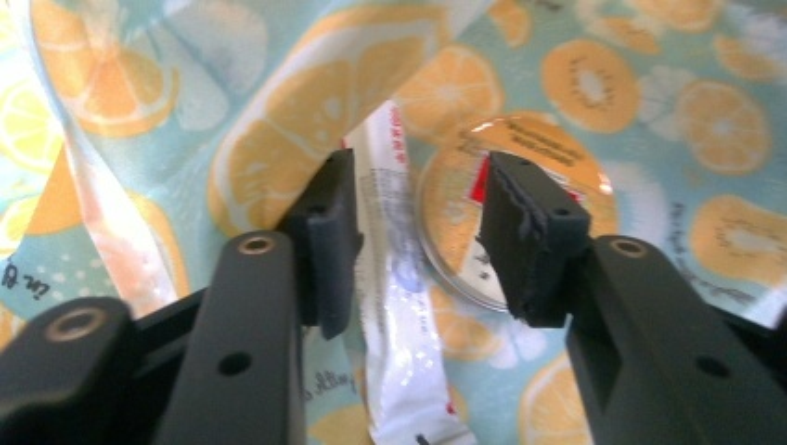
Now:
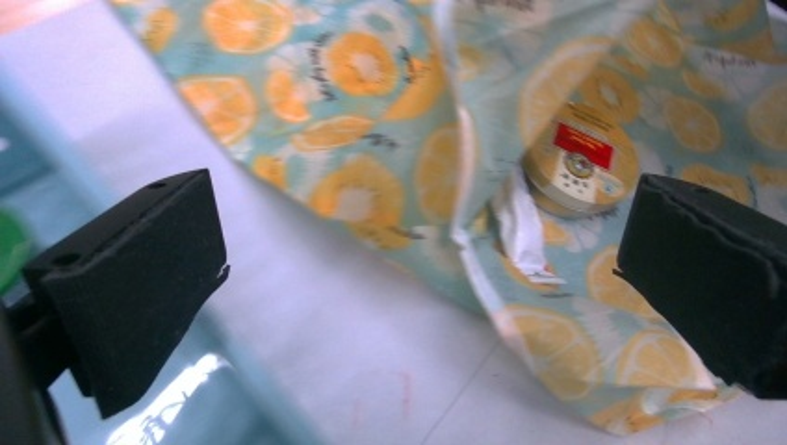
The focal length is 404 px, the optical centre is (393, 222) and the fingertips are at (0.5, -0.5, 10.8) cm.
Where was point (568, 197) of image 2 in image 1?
[480, 294]
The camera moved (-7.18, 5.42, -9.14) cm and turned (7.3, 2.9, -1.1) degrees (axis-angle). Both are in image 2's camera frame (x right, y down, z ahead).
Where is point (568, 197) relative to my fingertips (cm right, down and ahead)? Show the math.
Match in image 1: (480, 294)
Lens distortion: small
Without the rotation = (480, 294) rotated by (-7.3, -2.9, 1.1) degrees = (459, 349)
Parallax in y = 349 − 197 = 152 px
Pixels from centre = 349 − 222 = 127 px
Depth = (focal length × move down − pixels from centre × move ahead) / parallax = (404 × 5.42 − 127 × (-9.14)) / 152 = (2189.68 − (-1160.78)) / 152 = 3350.46 / 152 = 22.0 cm
Right of the camera = (x − centre x) × depth / focal length = (568 − 393) × 22.0 / 404 = 9.5 cm
Down from the camera = (y − centre y) × depth / focal length = (197 − 222) × 22.0 / 404 = -1.4 cm
Offset = (right, down, depth) − fingertips = (9.5, -1.4, 22.0) − (0.5, -0.5, 10.8) = (9.0, -0.9, 11.2) cm
Between the fingers? no
